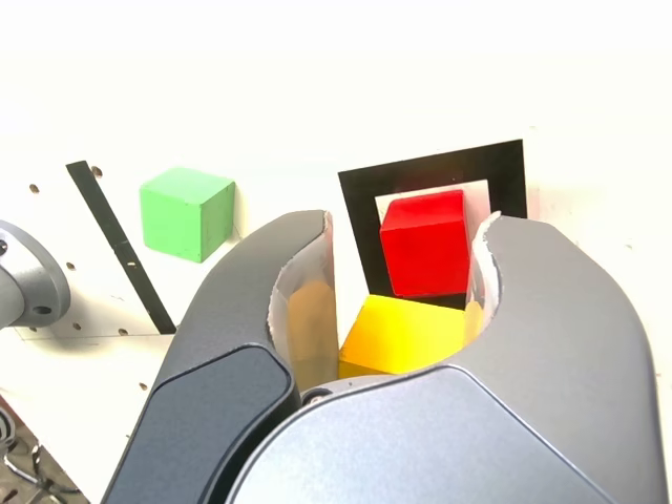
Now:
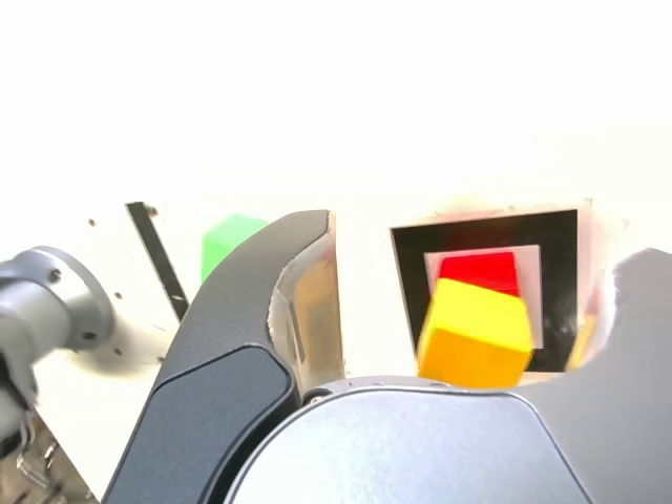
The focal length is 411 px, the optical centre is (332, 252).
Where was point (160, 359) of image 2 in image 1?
[122, 333]
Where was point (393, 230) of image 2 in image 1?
[342, 174]
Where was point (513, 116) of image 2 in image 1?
[452, 41]
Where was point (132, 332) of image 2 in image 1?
[90, 304]
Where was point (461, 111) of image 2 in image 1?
[399, 40]
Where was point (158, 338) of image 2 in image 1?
[117, 309]
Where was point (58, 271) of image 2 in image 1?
[3, 242]
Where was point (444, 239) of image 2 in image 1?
[393, 180]
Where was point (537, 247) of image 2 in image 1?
[485, 181]
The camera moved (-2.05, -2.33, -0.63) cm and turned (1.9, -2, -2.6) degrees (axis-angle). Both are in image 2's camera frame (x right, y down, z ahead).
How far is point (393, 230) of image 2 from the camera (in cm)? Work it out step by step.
Same point in image 1: (342, 174)
Lens distortion: small
Without the rotation = (342, 174) rotated by (-1.9, 2, 2.6) degrees = (359, 189)
Shift in y = 189 − 230 = -41 px
Pixels from centre = 189 − 252 = -63 px
Depth = (focal length × move down − pixels from centre × move ahead) / shift = (411 × (-2.33) − (-63) × (-0.63)) / (-41) = (-957.63 − 39.69) / (-41) = -997.32 / (-41) = 24.3 cm
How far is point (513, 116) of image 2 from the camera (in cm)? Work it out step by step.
Same point in image 1: (452, 41)
Lens distortion: small
Without the rotation = (452, 41) rotated by (-1.9, 2, 2.6) degrees = (475, 62)
Shift in y = 62 − 116 = -54 px
Pixels from centre = 62 − 252 = -190 px
Depth = (focal length × move down − pixels from centre × move ahead) / shift = (411 × (-2.33) − (-190) × (-0.63)) / (-54) = (-957.63 − 119.7) / (-54) = -1077.33 / (-54) = 20.0 cm
